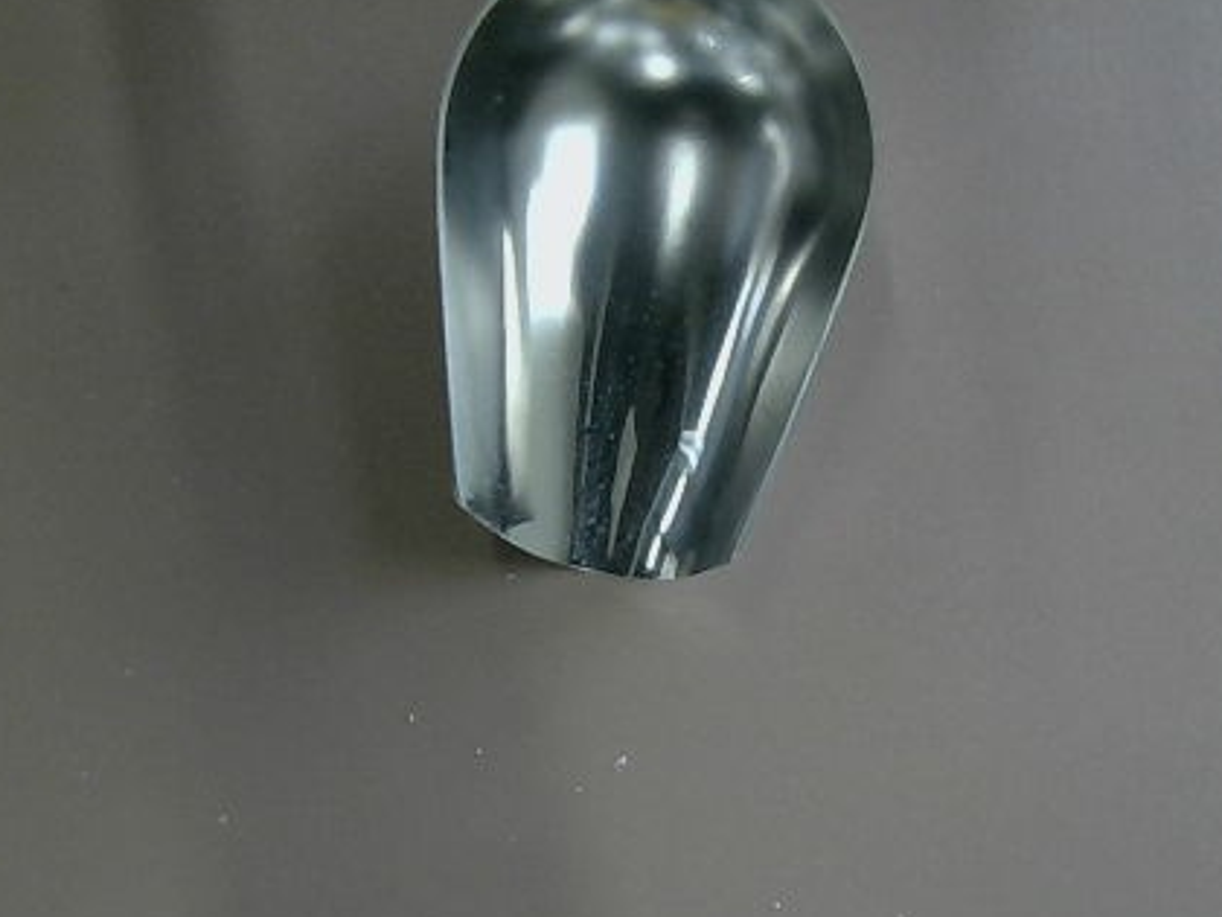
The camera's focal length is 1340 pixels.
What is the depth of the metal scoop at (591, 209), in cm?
29.7
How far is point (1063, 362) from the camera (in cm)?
33.7
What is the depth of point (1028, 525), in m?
0.339
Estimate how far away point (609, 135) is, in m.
0.307
